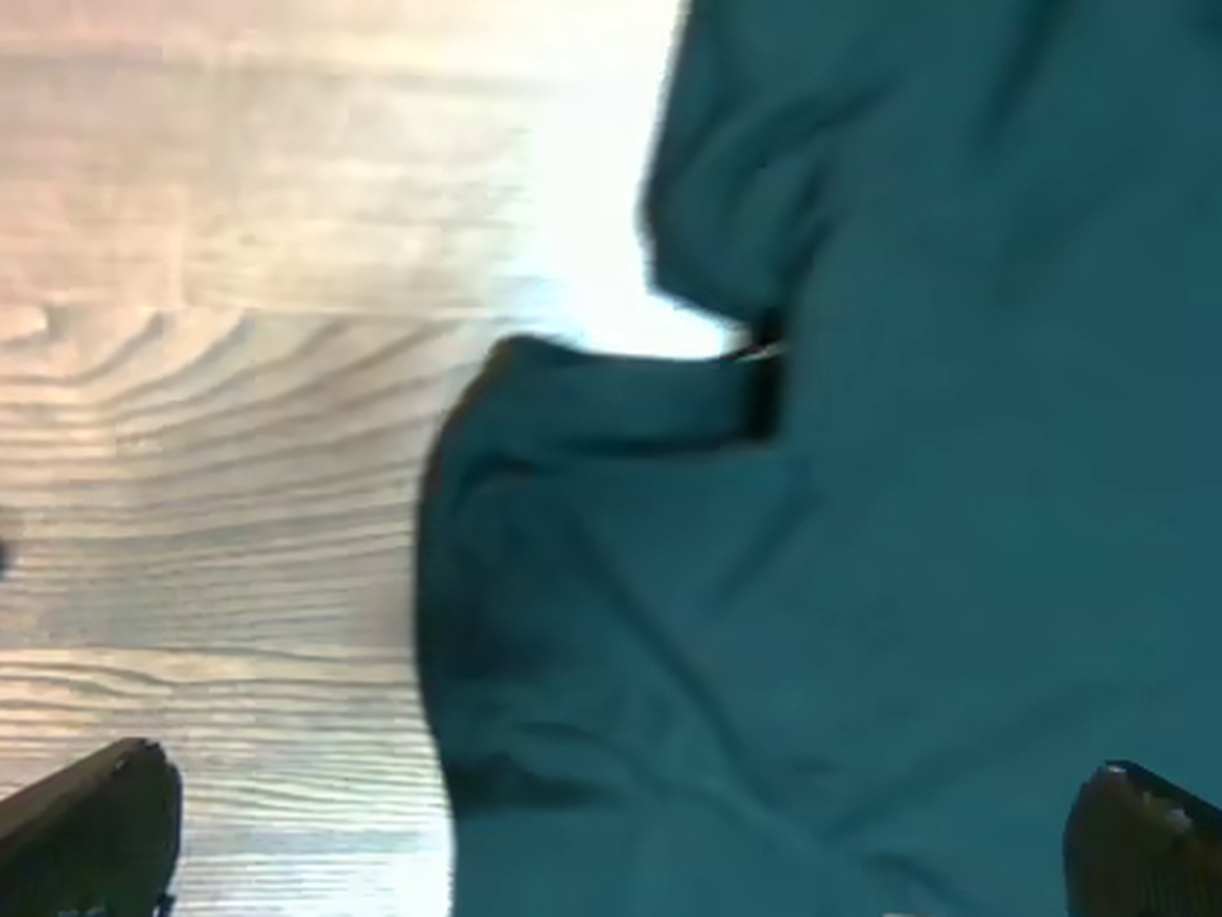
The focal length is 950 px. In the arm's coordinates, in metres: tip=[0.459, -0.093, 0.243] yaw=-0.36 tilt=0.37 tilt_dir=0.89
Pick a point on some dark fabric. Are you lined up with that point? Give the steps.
Dark fabric: pixel (1107, 506)
Spot straight below the gripper: (544, 480)
Error right in the picture ≈ 0.227 m
Error up in the picture ≈ -0.012 m
Picture right, in the arm's axes = (cos(yaw), sin(yaw)) = (cos(-0.36), sin(-0.36)) = (0.936, -0.352)
Picture up, in the arm's axes = (-sin(yaw), cos(yaw)) = (0.352, 0.936)
Move = error right * picture right + error up * picture up = 0.227 * (0.936, -0.352) + (-0.012) * (0.352, 0.936) = (0.208, -0.091) m
Goal = tip + move = (0.459, -0.093) + (0.208, -0.091) = (0.667, -0.184) m
Distance to move = sqrt(0.208^2 + (-0.091)^2) = 0.227 m
Lined up (within 0.02 m)? 0.227 >= 0.02, so no
